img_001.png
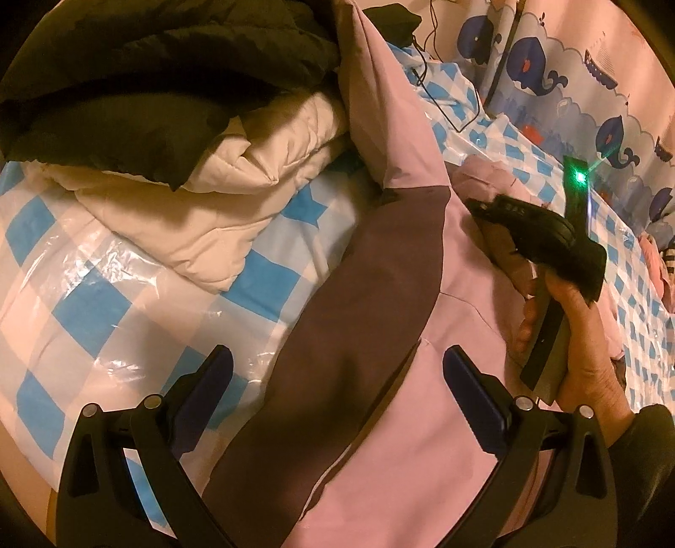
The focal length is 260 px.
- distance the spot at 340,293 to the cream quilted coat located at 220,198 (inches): 4
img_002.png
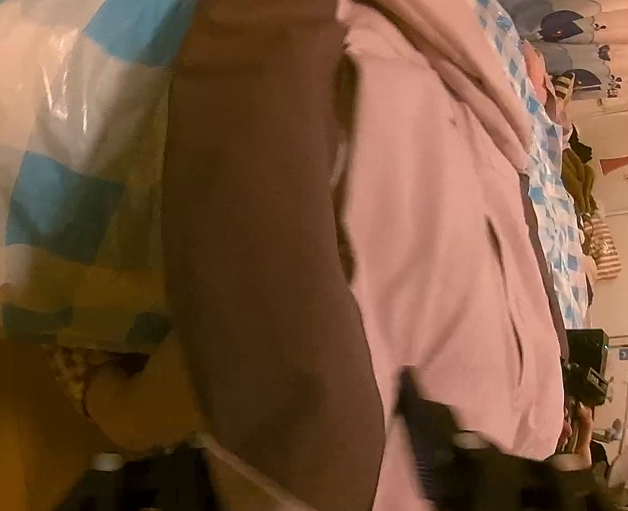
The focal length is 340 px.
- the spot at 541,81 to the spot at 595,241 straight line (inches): 33
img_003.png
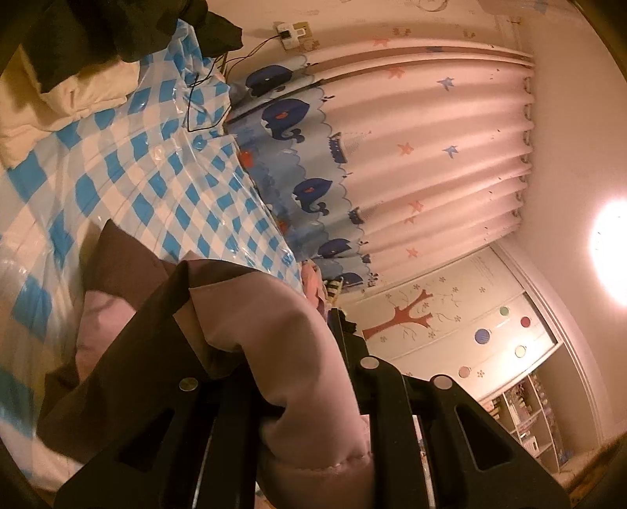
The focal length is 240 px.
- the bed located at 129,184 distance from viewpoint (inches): 13
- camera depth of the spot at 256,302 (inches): 3
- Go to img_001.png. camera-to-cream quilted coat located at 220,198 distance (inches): 6
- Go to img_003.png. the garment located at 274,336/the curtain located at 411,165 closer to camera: garment
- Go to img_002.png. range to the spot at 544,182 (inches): 33
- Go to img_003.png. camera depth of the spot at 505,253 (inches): 73
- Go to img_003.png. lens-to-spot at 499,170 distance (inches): 52
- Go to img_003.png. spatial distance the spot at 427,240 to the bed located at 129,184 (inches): 71
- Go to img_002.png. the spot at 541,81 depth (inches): 40
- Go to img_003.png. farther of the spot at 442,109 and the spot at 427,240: spot at 427,240
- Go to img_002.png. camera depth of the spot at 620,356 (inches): 44
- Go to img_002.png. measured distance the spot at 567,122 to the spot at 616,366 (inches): 48
